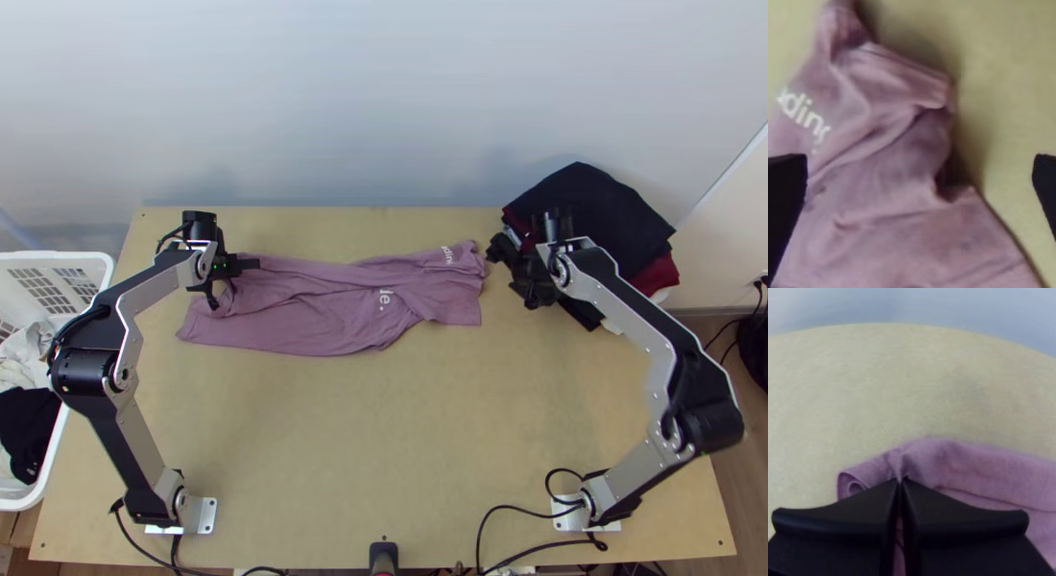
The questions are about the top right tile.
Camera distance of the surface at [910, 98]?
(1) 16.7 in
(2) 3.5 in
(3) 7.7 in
(3) 7.7 in
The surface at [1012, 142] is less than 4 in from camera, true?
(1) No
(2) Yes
(1) No
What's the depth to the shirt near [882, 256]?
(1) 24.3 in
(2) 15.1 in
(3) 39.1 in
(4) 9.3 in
(4) 9.3 in
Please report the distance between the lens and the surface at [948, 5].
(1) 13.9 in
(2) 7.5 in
(2) 7.5 in
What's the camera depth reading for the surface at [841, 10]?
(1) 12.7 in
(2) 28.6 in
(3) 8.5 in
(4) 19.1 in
(3) 8.5 in
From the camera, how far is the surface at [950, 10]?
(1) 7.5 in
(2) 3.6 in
(1) 7.5 in
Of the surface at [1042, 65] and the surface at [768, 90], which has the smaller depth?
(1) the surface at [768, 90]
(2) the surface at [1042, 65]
(2) the surface at [1042, 65]
